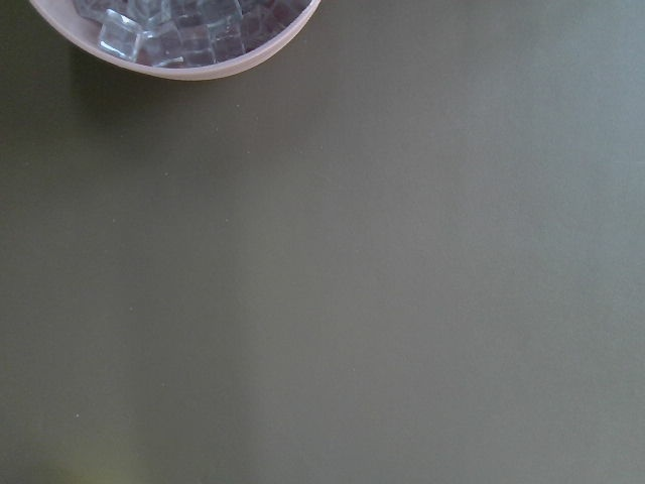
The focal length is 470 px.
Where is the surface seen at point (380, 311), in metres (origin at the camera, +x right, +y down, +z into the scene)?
(0.045, 0.056, 0.372)

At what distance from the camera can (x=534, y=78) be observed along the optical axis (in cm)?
36.5

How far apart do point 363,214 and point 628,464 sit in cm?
30.4

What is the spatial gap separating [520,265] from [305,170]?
187mm

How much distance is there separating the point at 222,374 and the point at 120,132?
205 millimetres

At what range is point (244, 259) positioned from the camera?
0.37m

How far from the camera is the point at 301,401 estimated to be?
1.228 feet

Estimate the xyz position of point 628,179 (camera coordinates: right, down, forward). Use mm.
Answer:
(243, -48, 371)

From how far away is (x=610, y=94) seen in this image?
36.7 centimetres

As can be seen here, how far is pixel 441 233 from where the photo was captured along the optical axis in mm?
370

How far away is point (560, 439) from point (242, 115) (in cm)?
36.7

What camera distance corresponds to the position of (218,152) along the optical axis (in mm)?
361

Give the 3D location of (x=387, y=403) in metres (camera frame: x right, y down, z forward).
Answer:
(0.051, 0.132, 0.376)

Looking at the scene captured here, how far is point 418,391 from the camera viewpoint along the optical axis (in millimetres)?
376

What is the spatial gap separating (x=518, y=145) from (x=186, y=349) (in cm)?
30.7

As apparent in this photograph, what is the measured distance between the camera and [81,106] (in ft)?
1.17

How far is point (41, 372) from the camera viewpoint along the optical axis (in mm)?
367

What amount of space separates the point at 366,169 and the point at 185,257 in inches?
6.19
